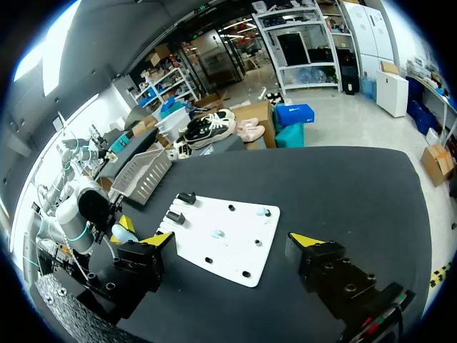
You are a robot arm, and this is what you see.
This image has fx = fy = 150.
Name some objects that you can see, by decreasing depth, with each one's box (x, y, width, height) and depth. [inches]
cardboard box: [132, 116, 26, 20]; 80.0 in
white plastic bin: [156, 107, 35, 35]; 64.0 in
blue box: [275, 123, 29, 25]; 44.6 in
blue box: [276, 104, 38, 22]; 44.5 in
cardboard box: [232, 101, 44, 48]; 44.2 in
pink shoe: [236, 118, 23, 10]; 38.5 in
pink shoe: [236, 126, 29, 17]; 34.8 in
black sneaker: [184, 114, 52, 35]; 30.5 in
gray plastic basket: [111, 149, 60, 56]; 18.4 in
white plastic board: [159, 196, 121, 91]; 10.7 in

